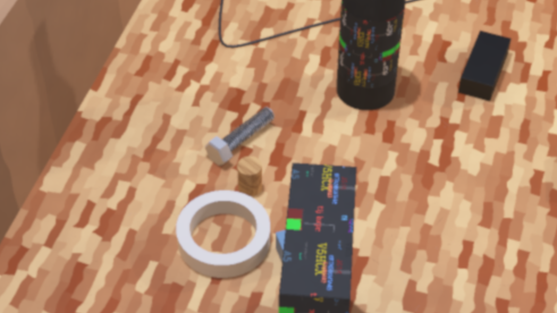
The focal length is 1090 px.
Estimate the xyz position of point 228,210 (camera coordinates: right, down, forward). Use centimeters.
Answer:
(-5.8, 6.2, 126.4)

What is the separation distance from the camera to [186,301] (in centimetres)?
118.9

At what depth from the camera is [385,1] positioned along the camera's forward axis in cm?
124.6

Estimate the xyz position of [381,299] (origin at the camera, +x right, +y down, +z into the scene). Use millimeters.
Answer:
(112, 156, 1191)

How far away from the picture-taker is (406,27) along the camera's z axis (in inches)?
58.39

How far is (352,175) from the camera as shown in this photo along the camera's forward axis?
3.364 feet

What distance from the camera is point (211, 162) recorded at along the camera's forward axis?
1.321 metres

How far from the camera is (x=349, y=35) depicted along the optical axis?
4.261ft

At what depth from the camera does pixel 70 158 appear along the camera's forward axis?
1325 millimetres

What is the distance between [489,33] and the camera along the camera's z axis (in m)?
1.433

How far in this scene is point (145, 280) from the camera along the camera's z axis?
120.6cm
